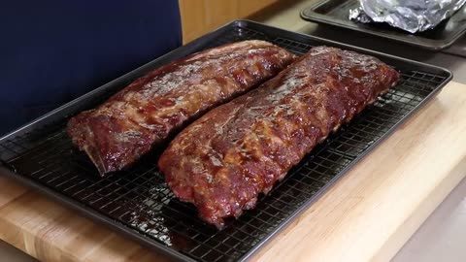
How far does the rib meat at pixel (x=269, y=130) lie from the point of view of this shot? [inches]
52.4 inches
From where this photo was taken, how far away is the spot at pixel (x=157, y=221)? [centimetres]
126.2 centimetres
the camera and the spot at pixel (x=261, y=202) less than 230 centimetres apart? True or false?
true
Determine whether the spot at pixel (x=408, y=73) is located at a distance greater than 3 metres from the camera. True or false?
false
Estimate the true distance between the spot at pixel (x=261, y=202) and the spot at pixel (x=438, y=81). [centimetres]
42.1 centimetres
